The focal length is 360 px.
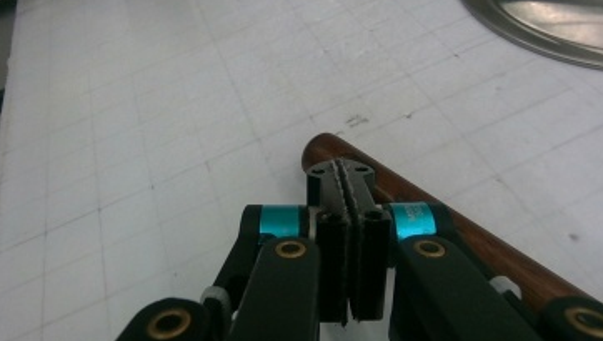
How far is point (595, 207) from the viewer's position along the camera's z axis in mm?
114

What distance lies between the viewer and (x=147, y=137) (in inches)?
6.55

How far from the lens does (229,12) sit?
0.211 m

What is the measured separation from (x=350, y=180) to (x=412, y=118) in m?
0.072

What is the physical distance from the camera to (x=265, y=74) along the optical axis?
6.94 inches

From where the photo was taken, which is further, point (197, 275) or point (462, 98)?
point (462, 98)

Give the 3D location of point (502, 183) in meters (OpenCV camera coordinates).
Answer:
(0.069, 0.005, 0.124)

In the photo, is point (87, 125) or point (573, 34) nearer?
point (573, 34)

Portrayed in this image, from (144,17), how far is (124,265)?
163 mm

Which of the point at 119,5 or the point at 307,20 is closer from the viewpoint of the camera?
the point at 307,20

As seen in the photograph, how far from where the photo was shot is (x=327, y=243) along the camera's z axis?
0.240ft

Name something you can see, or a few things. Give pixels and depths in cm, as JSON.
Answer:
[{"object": "handle", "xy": [490, 252], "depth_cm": 8.3}]

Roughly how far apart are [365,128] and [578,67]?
0.090 meters

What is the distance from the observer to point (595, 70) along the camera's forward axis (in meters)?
0.144

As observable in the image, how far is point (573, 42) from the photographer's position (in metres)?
0.150

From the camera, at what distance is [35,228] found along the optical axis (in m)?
0.148

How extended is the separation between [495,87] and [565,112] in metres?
0.026

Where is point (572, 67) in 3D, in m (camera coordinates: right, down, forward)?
(0.110, -0.042, 0.147)
